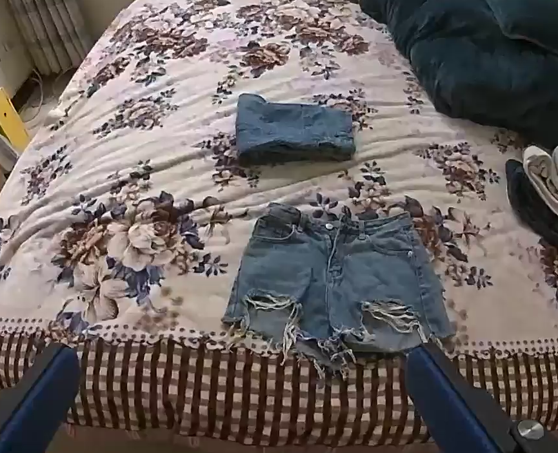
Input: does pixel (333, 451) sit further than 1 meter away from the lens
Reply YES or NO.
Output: NO.
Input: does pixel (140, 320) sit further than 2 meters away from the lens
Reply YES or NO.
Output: NO.
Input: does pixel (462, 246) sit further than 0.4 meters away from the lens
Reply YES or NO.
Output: YES.
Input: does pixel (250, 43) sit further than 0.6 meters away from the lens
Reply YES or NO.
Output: YES.
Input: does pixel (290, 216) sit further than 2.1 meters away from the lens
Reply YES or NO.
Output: NO.
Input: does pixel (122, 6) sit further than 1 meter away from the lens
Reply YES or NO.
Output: YES.
